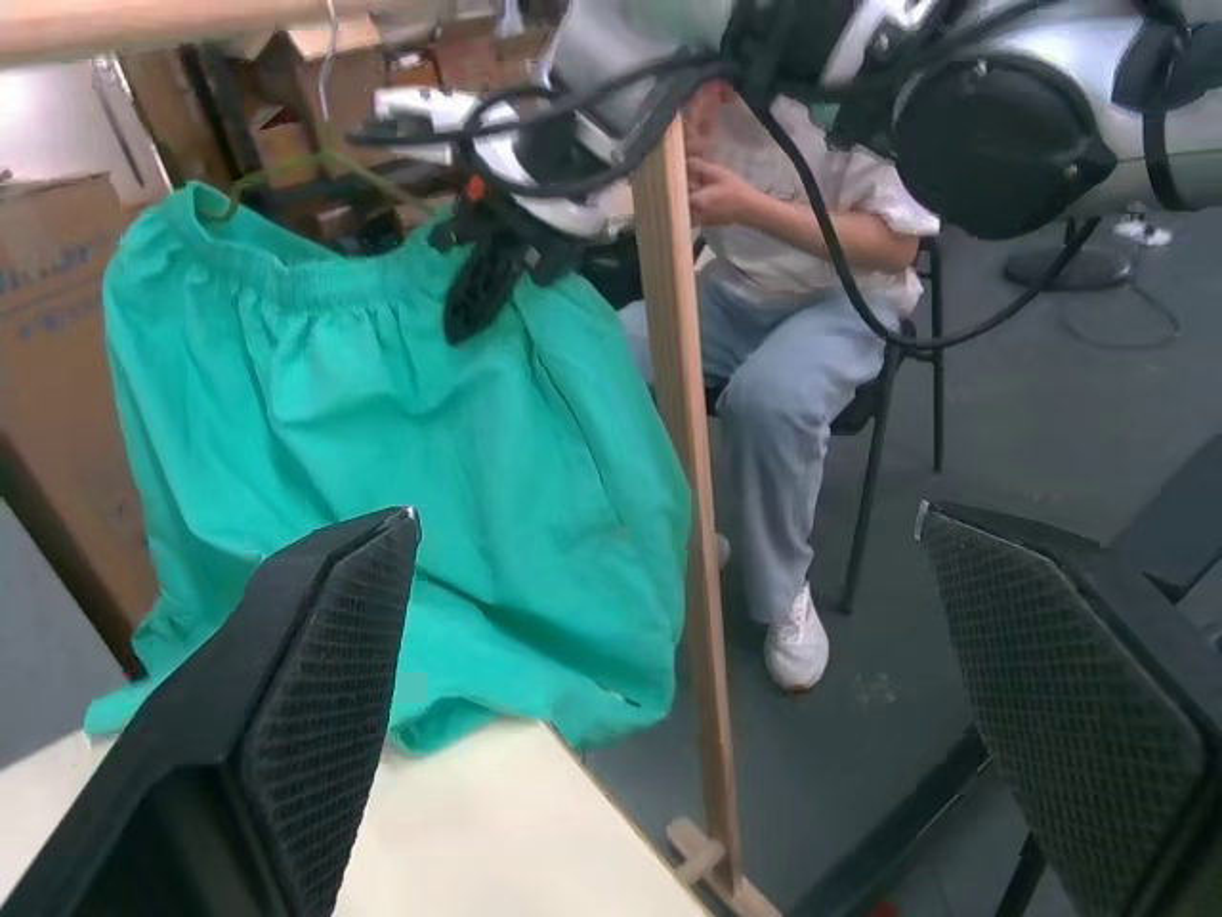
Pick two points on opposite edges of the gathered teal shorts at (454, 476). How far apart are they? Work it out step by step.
Actual span ≈ 30.3 cm
Endpoints: (129, 459), (687, 489)
Span in pixels = √((687 − 129)² + (489 − 459)²) = 559 px
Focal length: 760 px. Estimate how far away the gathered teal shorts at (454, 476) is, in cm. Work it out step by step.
Distance = focal length × actual span / span in pixels = 760 × 30.3 / 559 = 41.2 cm
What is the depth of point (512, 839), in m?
0.290
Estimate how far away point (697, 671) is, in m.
0.808
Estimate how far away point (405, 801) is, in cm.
31.0
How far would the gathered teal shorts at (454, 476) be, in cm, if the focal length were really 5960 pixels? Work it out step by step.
Distance = focal length × actual span / span in pixels = 5960 × 30.3 / 559 = 323.1 cm
